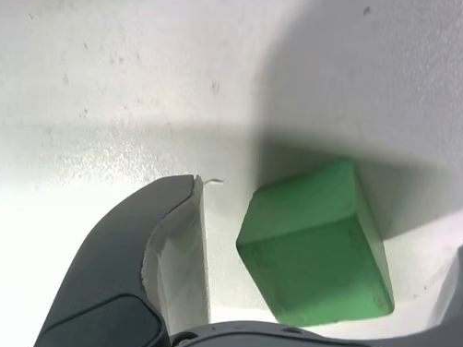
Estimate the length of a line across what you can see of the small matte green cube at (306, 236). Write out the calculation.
Actual span ≈ 5.5 cm
Endpoints: (287, 179), (335, 322)
Span in the image = √((335 - 287)² + (322 - 179)²) = 151 px
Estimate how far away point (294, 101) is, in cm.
12.8
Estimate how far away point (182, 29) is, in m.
0.127
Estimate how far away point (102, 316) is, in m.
0.070
